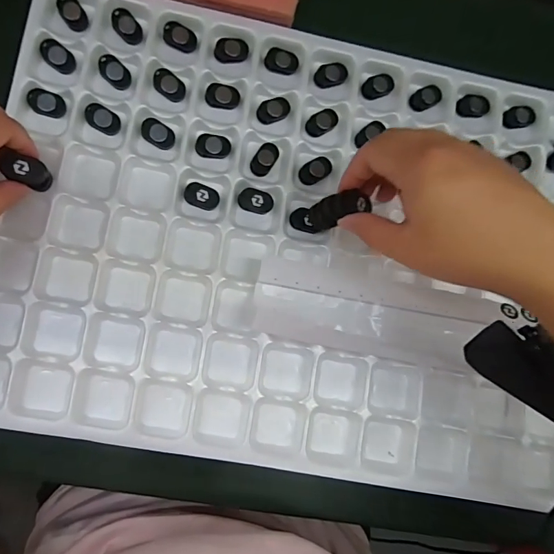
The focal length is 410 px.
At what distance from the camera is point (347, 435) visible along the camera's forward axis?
0.330 m

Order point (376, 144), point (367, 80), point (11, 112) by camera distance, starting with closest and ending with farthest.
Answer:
1. point (376, 144)
2. point (11, 112)
3. point (367, 80)

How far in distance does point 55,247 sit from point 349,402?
0.261 m

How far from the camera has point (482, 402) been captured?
0.358 m

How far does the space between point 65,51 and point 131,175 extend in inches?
4.39

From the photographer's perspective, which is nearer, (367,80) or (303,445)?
(303,445)

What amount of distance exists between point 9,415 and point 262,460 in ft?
0.611

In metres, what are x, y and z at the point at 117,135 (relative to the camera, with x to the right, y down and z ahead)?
(-0.133, -0.116, 0.323)

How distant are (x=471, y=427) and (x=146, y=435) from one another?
0.849 feet

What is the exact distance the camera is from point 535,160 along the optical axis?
400mm

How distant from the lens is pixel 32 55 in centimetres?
30.2

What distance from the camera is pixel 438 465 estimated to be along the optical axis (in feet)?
1.111

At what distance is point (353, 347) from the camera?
1.111ft

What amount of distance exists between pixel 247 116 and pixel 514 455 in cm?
35.0

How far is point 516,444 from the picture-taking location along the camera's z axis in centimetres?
35.5

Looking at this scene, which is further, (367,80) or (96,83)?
(367,80)

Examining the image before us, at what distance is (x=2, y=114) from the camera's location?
23.4cm

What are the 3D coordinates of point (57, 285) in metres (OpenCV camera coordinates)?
(-0.172, 0.006, 0.294)

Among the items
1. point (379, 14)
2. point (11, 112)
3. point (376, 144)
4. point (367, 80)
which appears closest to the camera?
point (376, 144)

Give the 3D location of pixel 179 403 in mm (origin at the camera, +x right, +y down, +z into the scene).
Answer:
(-77, 98, 303)

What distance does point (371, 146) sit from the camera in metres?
0.259

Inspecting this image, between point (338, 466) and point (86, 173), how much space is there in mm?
307
